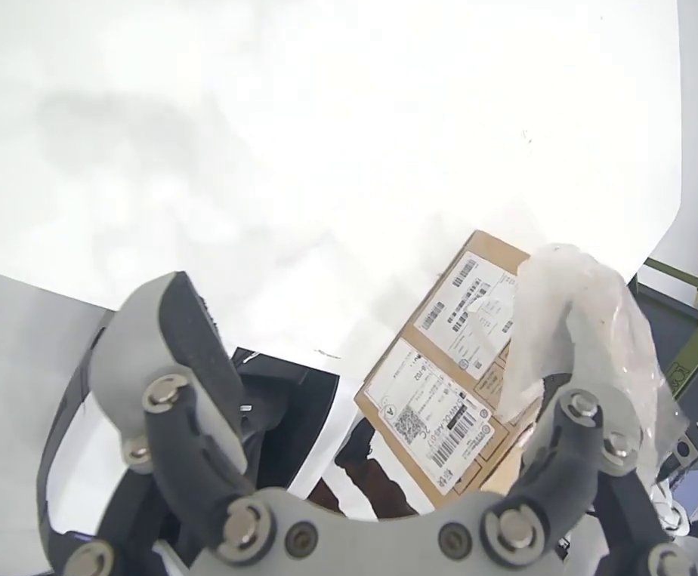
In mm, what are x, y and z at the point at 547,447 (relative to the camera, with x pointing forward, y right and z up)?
(75, 43, -35)

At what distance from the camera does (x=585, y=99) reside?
37.2 cm

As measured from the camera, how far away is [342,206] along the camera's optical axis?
286mm

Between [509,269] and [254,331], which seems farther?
[509,269]

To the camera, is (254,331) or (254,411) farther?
(254,411)

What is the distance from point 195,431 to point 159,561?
0.087 ft

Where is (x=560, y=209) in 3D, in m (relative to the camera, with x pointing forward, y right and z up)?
(0.455, 0.282, 0.105)

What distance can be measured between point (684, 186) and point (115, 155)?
3.361 m

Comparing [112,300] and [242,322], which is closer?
[112,300]

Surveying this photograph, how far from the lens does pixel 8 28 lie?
0.154 meters

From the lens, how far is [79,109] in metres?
0.182

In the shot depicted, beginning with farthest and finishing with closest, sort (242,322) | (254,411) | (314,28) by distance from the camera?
(254,411) → (242,322) → (314,28)

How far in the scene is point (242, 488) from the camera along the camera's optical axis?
0.246 feet

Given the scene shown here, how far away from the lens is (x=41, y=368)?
79.7 centimetres

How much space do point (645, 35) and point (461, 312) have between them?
1.314 ft

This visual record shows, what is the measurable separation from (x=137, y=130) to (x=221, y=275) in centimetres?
10.3

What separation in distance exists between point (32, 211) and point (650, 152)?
73.6 centimetres

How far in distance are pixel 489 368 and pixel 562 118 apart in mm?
284

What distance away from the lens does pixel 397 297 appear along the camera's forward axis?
1.223 ft

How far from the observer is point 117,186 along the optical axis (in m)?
0.207

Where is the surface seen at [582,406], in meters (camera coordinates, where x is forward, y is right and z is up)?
(0.078, 0.054, -0.028)

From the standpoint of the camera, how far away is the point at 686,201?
247.4cm

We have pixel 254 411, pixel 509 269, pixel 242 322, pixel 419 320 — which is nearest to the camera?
pixel 242 322
